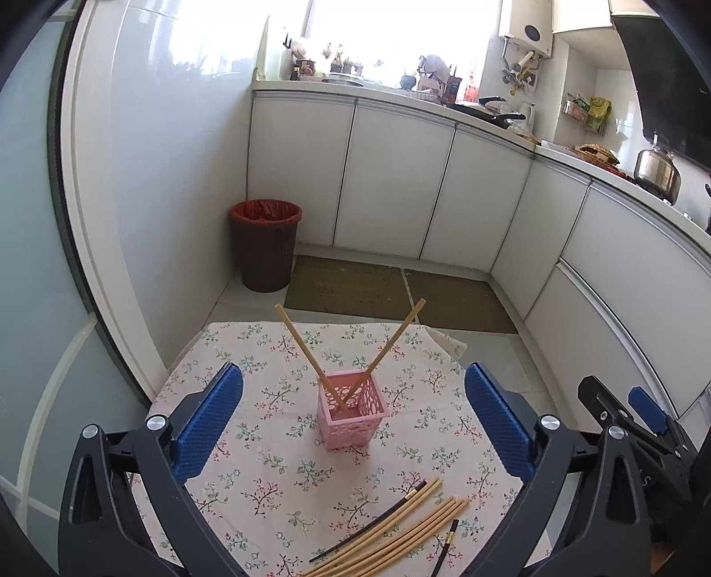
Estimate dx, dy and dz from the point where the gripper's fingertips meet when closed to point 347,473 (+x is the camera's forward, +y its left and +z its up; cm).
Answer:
(18.8, 1.1, -21.9)

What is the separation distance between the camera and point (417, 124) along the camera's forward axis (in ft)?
2.909

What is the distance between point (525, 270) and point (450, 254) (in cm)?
36.8

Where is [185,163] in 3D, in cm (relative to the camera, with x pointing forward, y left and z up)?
(53.2, 42.3, 31.6)

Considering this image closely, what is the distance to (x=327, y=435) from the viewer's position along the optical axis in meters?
0.313

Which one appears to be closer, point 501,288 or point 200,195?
point 200,195

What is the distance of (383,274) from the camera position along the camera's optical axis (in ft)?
4.070

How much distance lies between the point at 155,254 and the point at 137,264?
0.236 ft

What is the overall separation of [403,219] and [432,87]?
833 mm

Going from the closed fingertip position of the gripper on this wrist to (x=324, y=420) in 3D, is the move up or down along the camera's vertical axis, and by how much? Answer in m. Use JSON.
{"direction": "down", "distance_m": 0.127}

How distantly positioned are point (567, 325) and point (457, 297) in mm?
544

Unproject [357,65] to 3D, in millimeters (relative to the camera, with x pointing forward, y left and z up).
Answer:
(1173, -7, 1280)

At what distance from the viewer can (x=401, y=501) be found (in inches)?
11.28

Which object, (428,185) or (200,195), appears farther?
(428,185)

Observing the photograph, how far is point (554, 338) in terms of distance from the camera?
78.8cm

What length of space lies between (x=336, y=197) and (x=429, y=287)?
0.577 metres

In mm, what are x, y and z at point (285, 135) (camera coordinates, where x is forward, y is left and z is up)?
(906, 269, 596)

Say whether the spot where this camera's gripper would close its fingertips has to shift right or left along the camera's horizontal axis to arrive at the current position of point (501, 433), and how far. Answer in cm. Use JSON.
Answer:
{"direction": "right", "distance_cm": 5.2}

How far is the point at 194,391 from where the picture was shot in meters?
0.372

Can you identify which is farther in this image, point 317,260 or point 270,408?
point 317,260

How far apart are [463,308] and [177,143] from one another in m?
1.190

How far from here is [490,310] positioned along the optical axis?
1.164m

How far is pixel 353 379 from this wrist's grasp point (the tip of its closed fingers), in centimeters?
24.2

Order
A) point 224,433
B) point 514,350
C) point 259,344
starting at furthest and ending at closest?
point 514,350 > point 259,344 > point 224,433

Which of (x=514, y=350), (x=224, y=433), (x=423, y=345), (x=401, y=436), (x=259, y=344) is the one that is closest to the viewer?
(x=224, y=433)

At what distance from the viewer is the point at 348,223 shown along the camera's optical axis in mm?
1142

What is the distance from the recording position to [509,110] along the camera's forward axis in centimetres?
116.5
